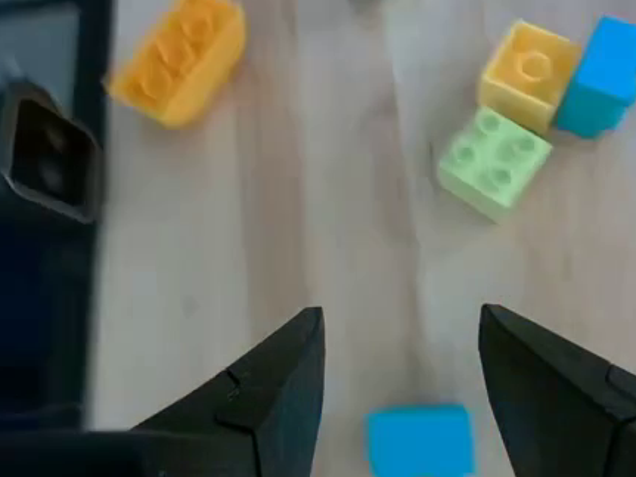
Question: i need the depth for the blue block located at (616, 59)
Answer: 0.176 meters

Question: Teleop here, how wide is the green block located at (492, 163) so I can set the jaws?
Answer: 0.032 meters

